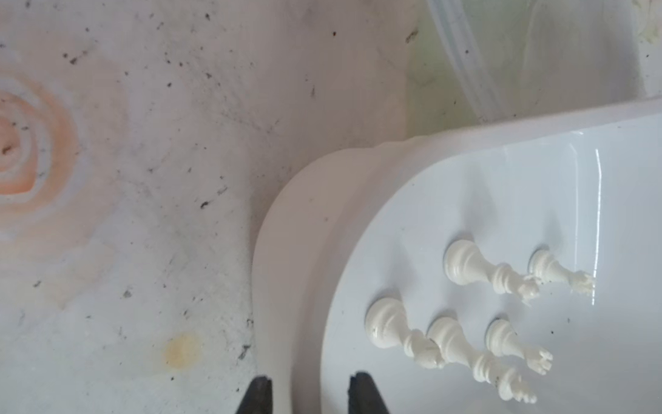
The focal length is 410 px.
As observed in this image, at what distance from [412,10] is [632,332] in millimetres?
202

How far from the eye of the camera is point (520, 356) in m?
0.211

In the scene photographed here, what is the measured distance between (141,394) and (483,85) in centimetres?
18.6

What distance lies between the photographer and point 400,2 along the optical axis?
0.530ft

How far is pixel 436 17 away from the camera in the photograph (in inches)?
6.79

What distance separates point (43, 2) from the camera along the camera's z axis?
104 mm

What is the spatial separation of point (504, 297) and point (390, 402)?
74 mm

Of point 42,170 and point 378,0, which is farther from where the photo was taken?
point 378,0

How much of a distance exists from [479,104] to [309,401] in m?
0.155

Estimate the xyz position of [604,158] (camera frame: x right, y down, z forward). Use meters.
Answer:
(0.141, -0.024, 0.217)

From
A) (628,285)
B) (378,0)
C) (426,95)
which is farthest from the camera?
(628,285)

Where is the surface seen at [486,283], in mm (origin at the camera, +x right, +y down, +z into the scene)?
(73, 33, 201)

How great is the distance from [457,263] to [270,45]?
0.383 ft

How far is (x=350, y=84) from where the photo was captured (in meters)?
0.157

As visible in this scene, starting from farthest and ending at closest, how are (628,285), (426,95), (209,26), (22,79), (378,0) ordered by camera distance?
(628,285), (426,95), (378,0), (209,26), (22,79)

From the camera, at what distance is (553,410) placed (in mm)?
217

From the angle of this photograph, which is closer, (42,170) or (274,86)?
(42,170)

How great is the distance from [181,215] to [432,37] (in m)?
0.124

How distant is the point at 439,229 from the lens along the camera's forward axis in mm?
179

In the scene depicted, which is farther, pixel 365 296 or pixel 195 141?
pixel 365 296

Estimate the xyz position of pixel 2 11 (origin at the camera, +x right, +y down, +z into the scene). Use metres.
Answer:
(-0.087, -0.048, 0.100)

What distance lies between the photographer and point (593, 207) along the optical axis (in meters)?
0.231

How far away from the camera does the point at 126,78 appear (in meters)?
0.118
